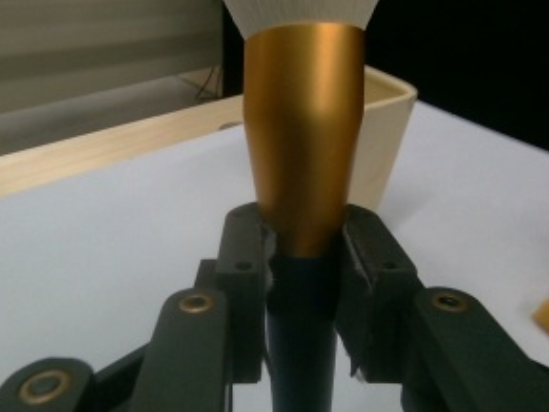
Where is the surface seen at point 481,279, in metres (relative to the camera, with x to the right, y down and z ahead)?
(0.150, 0.054, 0.305)

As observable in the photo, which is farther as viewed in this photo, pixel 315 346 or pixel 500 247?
pixel 500 247

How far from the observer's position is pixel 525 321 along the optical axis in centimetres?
27.8

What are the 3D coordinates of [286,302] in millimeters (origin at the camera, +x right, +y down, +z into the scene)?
(2, 19, 82)

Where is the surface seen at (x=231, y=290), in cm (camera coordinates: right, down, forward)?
(-0.7, 1.4, 6.6)

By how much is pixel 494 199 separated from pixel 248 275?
0.39 m

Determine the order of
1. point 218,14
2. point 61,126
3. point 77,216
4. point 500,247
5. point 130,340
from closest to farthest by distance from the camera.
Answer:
point 130,340, point 77,216, point 500,247, point 61,126, point 218,14

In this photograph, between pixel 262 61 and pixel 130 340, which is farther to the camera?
pixel 130 340

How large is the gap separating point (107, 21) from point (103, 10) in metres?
0.04

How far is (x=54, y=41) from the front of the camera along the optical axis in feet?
4.20

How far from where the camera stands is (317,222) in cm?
7.8

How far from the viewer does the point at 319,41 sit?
7.0 centimetres

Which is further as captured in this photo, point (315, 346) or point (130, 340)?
point (130, 340)

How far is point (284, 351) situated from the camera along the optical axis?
0.09 metres

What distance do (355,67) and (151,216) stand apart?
0.26 m

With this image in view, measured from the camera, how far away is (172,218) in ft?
1.03

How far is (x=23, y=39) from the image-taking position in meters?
1.22

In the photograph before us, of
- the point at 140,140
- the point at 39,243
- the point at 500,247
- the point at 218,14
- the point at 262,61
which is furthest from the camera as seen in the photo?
the point at 218,14

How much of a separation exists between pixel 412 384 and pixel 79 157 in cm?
40.5

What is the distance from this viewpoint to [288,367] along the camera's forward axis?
87mm

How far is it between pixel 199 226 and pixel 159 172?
80mm

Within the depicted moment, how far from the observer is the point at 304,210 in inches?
3.05
